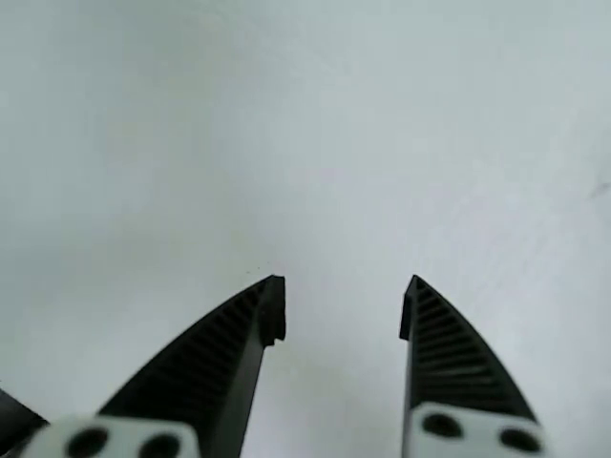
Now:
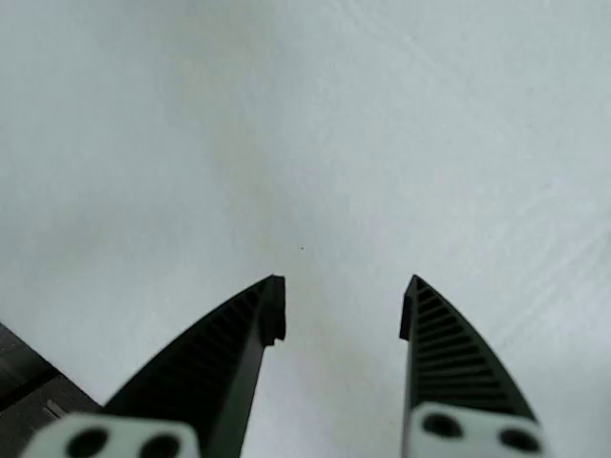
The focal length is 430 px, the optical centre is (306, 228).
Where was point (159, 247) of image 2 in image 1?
[116, 285]
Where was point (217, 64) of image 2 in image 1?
[151, 103]
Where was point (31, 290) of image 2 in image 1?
out of view
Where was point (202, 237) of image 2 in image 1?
[156, 271]
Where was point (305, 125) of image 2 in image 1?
[241, 153]
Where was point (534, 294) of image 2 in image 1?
[480, 293]
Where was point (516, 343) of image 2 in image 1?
hidden
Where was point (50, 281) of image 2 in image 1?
[16, 330]
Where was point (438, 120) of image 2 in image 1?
[367, 135]
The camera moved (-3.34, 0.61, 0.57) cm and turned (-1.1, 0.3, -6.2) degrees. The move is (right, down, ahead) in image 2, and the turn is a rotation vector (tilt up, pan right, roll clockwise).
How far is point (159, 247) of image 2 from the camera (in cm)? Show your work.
Match in image 1: (116, 285)
Lens distortion: small
Corrected for the turn = (116, 285) rotated by (1.1, -0.3, 6.2) degrees = (109, 256)
Parallax in x = 109 - 159 = -50 px
Pixels from centre = 109 - 306 = -197 px
Depth = (focal length · move right - pixels from centre · move ahead) / parallax = (430 · (-3.34) - (-197) · 0.57) / (-50) = (-1436.2 - (-112.29)) / (-50) = -1323.91 / (-50) = 26.5 cm
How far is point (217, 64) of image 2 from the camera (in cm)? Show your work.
Match in image 1: (151, 103)
Lens distortion: small
Corrected for the turn = (151, 103) rotated by (1.1, -0.3, 6.2) degrees = (162, 77)
Parallax in x = 162 - 217 = -55 px
Pixels from centre = 162 - 306 = -144 px
Depth = (focal length · move right - pixels from centre · move ahead) / parallax = (430 · (-3.34) - (-144) · 0.57) / (-55) = (-1436.2 - (-82.08)) / (-55) = -1354.12 / (-55) = 24.6 cm
